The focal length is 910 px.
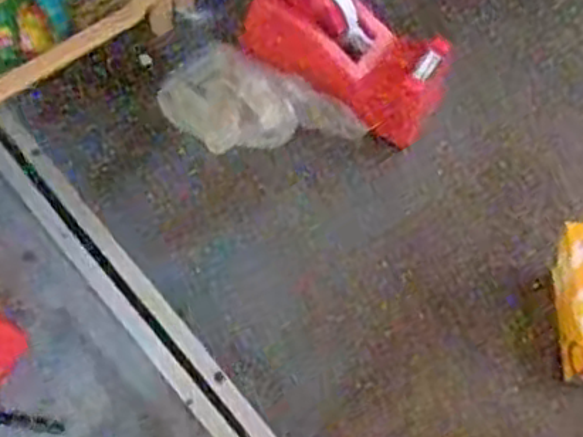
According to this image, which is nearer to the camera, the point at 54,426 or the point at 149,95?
the point at 54,426

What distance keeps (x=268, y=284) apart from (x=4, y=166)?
0.223 m

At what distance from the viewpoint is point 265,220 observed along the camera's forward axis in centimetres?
67.5

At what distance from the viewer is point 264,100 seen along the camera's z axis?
2.254ft

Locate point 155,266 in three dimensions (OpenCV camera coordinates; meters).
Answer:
(-0.101, 0.035, 0.669)

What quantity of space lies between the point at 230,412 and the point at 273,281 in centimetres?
9.7

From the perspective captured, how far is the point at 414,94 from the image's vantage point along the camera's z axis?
2.271 ft

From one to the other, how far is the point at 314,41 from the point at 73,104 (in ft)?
0.653

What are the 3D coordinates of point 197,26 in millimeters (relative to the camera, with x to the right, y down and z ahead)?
(-76, -156, 728)

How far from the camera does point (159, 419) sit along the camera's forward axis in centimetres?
63.4

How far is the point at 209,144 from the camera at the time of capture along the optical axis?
2.270 ft

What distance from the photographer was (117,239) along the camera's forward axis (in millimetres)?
675

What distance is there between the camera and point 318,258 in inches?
26.55

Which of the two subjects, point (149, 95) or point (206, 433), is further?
point (149, 95)

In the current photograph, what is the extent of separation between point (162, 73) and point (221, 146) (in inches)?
3.48

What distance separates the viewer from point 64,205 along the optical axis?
68.1cm

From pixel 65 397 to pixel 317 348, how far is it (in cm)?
17.9

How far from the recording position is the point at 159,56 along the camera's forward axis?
0.728m

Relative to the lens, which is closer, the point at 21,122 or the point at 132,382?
the point at 132,382

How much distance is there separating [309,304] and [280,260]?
0.039 metres

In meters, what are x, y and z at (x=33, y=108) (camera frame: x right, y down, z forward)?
(-0.205, -0.087, 0.710)
